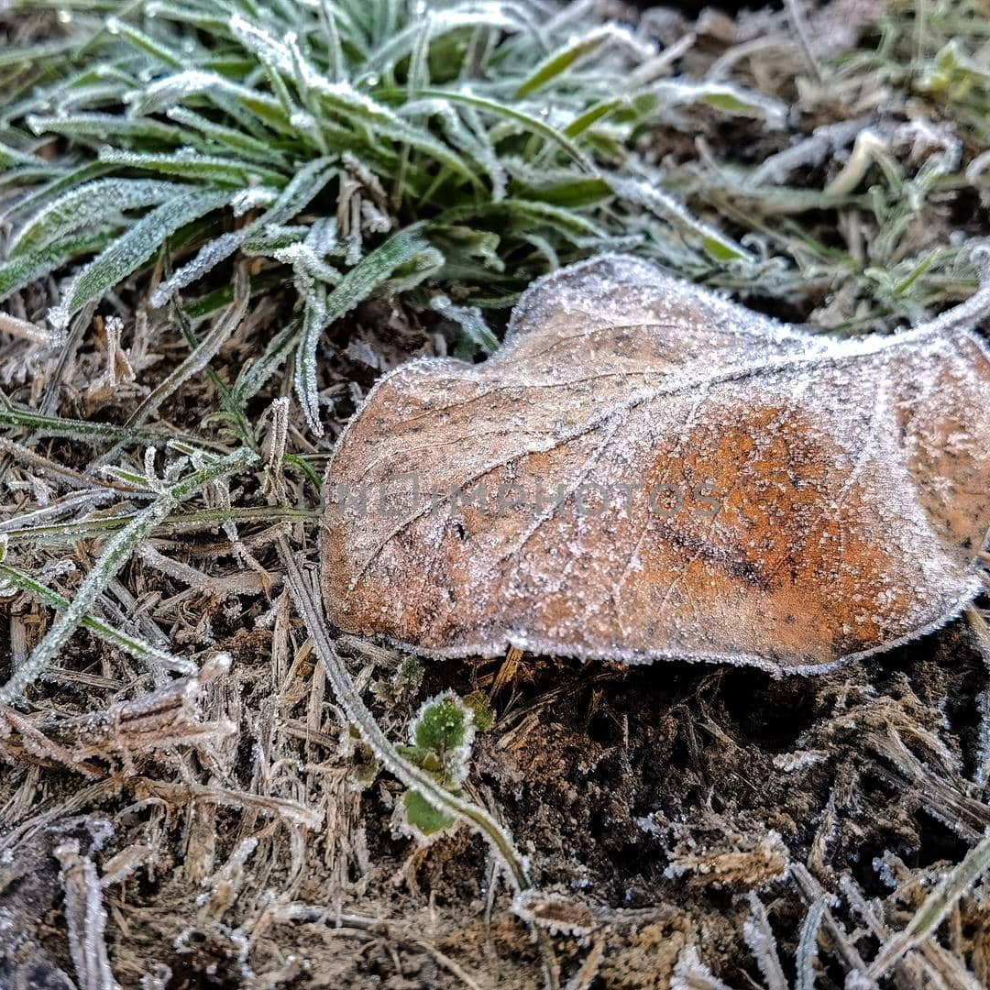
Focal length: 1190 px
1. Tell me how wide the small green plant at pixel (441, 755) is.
0.7 cm
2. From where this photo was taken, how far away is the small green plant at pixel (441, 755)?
11.3 cm
